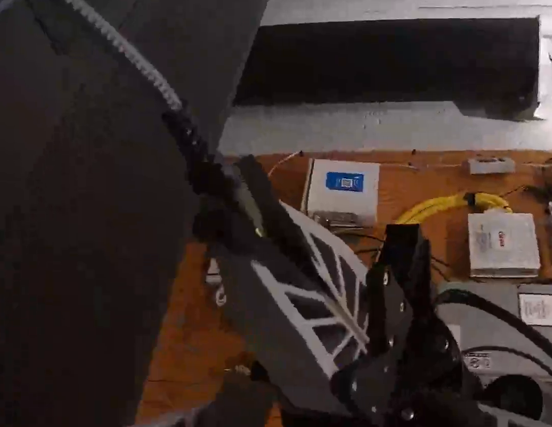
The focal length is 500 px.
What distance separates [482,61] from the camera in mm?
1493

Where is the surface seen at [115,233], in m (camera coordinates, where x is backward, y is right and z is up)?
(-0.304, -0.097, -0.011)

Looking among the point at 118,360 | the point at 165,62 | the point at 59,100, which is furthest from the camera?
the point at 165,62

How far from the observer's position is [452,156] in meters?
1.478

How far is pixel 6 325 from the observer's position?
0.221 meters

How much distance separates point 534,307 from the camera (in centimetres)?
98.1

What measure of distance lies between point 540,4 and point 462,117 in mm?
487

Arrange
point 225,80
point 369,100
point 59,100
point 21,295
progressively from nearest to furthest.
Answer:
point 21,295 → point 59,100 → point 225,80 → point 369,100

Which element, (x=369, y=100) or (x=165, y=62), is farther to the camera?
(x=369, y=100)

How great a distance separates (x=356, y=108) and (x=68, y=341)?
5.271ft

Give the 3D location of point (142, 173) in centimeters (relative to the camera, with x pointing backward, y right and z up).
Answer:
(-33.6, -8.8, 2.7)

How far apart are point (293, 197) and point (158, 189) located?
1152 mm

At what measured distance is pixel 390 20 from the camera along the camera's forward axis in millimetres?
1729

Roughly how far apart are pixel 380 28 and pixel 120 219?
58.90 inches

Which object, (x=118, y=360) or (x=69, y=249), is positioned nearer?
(x=69, y=249)

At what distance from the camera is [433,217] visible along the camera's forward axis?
1.350 meters

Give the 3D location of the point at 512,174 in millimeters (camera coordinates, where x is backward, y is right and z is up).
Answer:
(-1368, 682, 125)

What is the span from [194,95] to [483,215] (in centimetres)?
106.2

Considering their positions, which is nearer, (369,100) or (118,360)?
(118,360)

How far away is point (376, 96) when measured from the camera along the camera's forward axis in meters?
1.690

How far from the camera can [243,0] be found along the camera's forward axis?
1.710 feet

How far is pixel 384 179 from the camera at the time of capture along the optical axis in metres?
1.484

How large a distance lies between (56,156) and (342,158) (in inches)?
54.03
